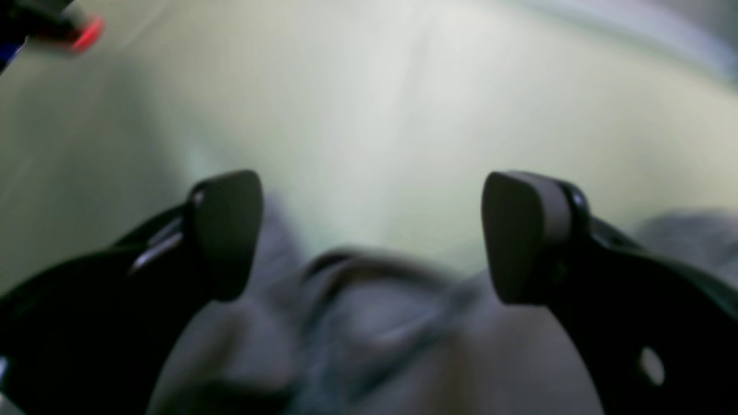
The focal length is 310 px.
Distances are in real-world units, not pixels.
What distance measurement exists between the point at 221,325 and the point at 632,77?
0.465 m

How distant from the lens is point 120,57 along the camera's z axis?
0.251 meters

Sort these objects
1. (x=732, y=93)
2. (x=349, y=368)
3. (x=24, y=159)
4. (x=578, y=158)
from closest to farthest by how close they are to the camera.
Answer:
(x=349, y=368)
(x=24, y=159)
(x=578, y=158)
(x=732, y=93)

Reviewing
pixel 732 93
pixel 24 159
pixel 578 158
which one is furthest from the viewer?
pixel 732 93

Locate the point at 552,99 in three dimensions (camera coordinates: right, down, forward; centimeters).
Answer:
(17.3, -10.9, 30.4)

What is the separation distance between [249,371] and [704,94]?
533mm

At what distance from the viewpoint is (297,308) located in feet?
0.586

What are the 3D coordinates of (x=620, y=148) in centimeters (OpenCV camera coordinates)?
(22.4, -5.7, 28.4)

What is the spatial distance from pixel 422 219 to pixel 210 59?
22.5 cm

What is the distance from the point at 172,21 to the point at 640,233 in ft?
1.426

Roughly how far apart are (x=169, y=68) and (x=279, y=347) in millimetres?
238

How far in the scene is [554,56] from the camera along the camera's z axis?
1.129 ft

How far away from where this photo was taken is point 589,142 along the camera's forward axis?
28.0cm

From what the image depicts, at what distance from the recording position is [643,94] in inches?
13.14

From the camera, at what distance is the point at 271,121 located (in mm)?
242

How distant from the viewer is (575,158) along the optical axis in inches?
10.54

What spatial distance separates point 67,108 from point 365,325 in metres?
0.260

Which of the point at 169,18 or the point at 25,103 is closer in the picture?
the point at 25,103

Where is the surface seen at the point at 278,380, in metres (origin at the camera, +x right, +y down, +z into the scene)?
(-0.049, 0.087, 0.160)

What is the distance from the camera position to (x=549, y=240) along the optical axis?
6.7 centimetres

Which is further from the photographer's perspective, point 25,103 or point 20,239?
point 25,103

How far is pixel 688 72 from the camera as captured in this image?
0.376 metres

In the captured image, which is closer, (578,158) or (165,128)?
(165,128)
